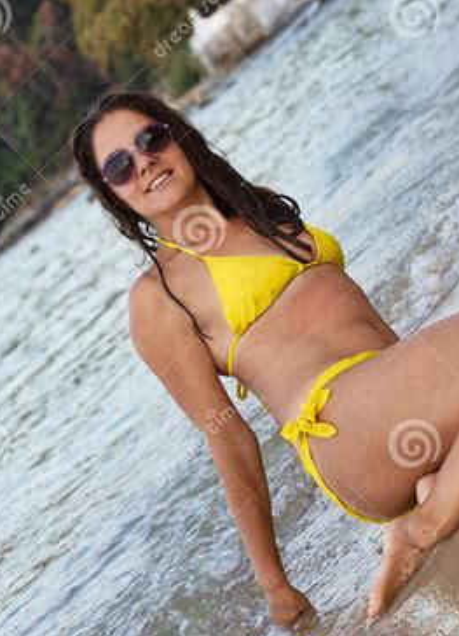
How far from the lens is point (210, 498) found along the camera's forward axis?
23.9 ft

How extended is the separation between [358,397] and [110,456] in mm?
6138

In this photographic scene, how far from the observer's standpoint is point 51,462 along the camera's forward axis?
11.5 m

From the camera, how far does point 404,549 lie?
12.9 ft

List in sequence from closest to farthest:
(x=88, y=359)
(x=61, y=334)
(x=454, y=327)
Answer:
(x=454, y=327)
(x=88, y=359)
(x=61, y=334)

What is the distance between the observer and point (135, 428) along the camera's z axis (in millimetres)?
10250

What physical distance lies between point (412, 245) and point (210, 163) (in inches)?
172

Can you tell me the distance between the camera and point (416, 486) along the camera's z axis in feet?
12.9

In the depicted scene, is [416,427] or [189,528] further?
[189,528]

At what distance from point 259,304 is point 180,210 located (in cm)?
41

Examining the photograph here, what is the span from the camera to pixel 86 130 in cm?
444

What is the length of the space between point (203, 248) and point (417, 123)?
29.1 feet

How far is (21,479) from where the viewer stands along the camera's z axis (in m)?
11.9

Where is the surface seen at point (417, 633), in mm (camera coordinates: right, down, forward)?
(485, 809, 3573)

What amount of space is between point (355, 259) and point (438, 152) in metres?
1.58

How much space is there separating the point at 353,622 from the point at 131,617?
97.8 inches

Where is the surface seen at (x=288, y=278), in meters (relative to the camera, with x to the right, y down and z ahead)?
(0.18, -0.12, 4.28)

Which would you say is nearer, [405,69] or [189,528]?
[189,528]

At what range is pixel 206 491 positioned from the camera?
744cm

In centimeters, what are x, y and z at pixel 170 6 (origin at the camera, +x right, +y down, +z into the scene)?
(-302, -1577, 6939)

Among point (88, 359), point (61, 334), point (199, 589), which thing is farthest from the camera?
point (61, 334)

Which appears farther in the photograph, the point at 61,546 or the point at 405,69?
the point at 405,69

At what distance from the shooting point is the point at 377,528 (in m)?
5.13
